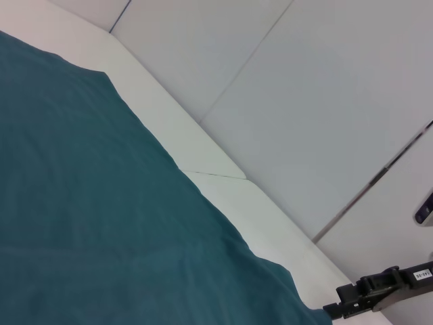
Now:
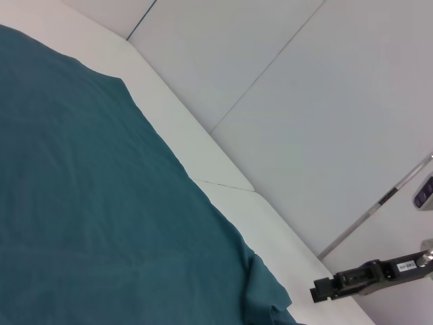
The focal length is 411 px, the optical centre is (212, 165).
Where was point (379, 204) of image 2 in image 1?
[369, 184]
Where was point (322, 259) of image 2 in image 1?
[317, 243]
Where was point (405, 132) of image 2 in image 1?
[393, 112]
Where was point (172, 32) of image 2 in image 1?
[155, 22]
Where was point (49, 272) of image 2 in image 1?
[39, 275]
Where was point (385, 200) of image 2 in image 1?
[375, 181]
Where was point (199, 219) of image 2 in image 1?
[191, 211]
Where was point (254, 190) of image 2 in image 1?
[245, 178]
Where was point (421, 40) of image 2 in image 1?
[405, 19]
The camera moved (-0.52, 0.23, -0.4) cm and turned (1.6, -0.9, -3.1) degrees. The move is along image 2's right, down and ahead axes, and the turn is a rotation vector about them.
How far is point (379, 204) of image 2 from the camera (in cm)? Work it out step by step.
Match in image 1: (369, 184)
Lens distortion: small
Without the rotation = (369, 184) rotated by (-1.6, 0.9, 3.1) degrees = (375, 204)
Disparity in x = 375 - 379 = -4 px, too small to triangulate
Depth ≈ 77.8 cm
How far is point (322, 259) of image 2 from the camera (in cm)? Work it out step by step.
Match in image 1: (317, 243)
Lens distortion: small
Without the rotation = (317, 243) rotated by (-1.6, 0.9, 3.1) degrees = (320, 261)
Disparity in x = 320 - 322 = -2 px, too small to triangulate
Depth ≈ 81.8 cm
